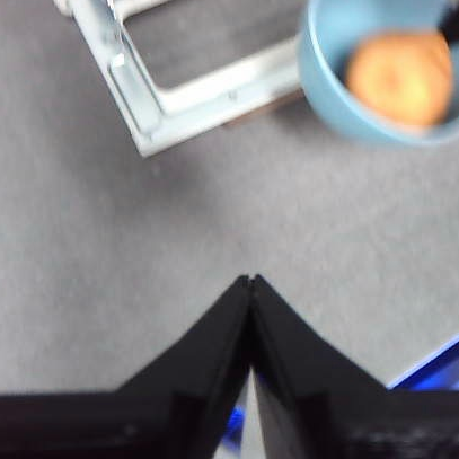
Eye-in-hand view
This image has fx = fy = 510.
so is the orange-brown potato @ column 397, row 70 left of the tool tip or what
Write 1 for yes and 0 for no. 0
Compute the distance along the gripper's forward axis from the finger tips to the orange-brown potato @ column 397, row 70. 24.3 centimeters.
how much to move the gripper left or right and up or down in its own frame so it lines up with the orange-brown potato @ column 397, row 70 Right by 9.7 centimeters, up by 2.6 centimeters.
